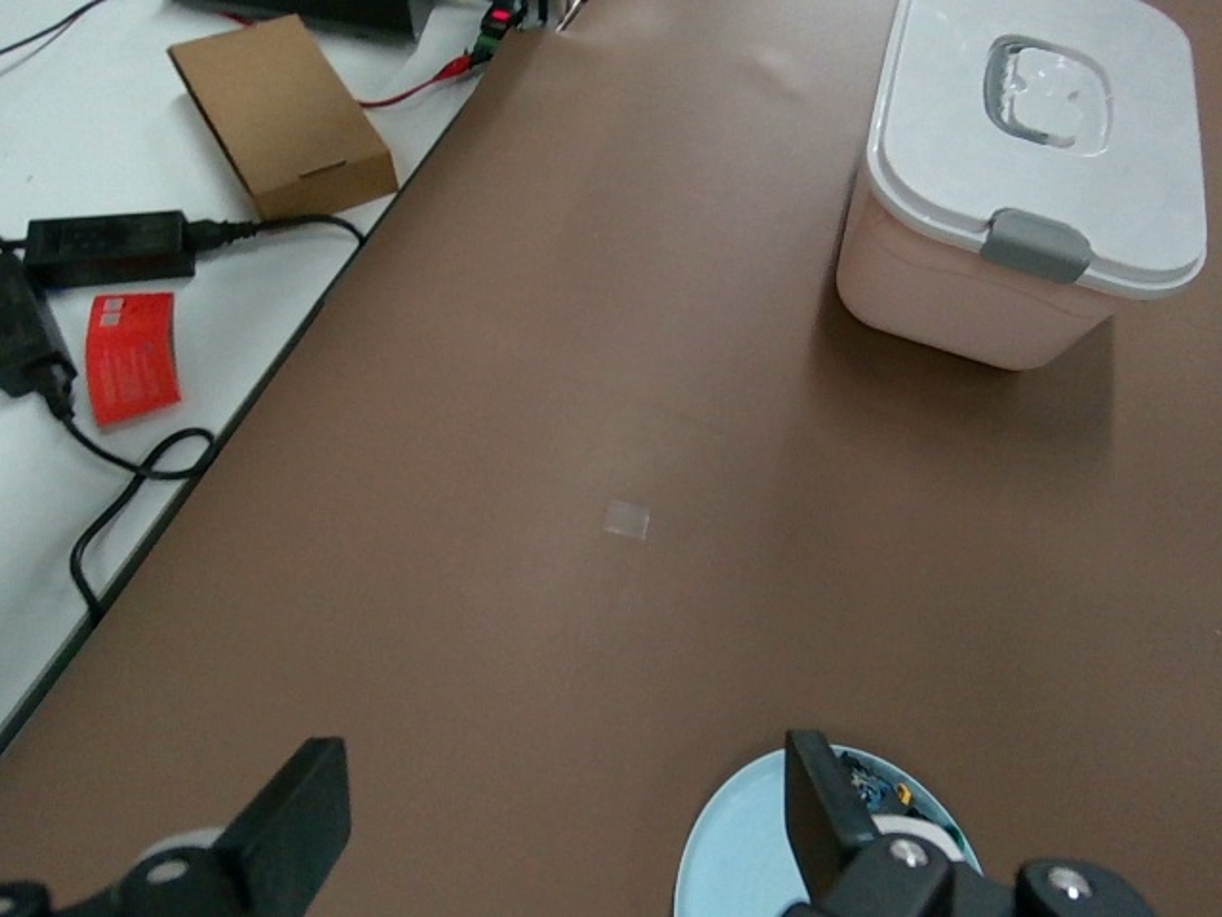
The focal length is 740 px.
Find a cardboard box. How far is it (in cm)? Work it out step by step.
Location: (281, 113)
Endpoints: (224, 152), (343, 84)
Span in pixels = √((343 - 224)² + (152 - 84)²) = 137 px
True span ≈ 11.7 cm
Depth = focal length · true span / span in pixels = 740 · 11.7 / 137 = 63.2 cm
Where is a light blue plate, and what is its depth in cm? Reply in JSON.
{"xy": [736, 870], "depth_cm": 42.5}
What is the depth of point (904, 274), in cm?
52.9
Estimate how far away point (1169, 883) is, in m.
0.45
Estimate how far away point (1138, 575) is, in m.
0.54
